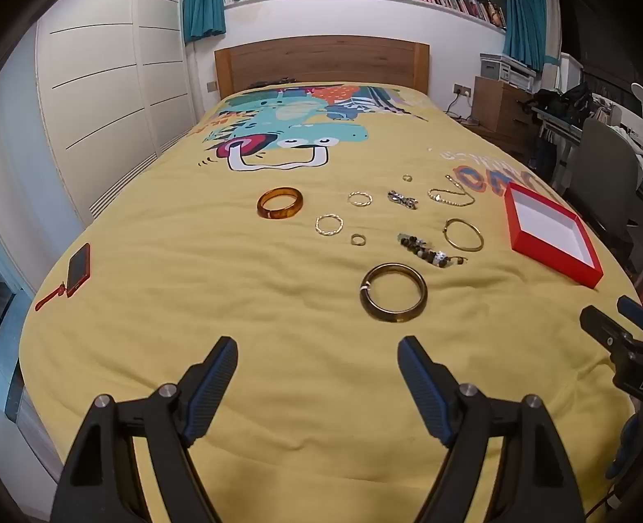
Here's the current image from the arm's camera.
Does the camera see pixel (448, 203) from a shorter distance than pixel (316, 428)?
No

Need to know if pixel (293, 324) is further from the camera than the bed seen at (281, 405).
Yes

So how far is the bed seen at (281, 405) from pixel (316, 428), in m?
0.037 metres

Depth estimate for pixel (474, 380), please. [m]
0.181 metres

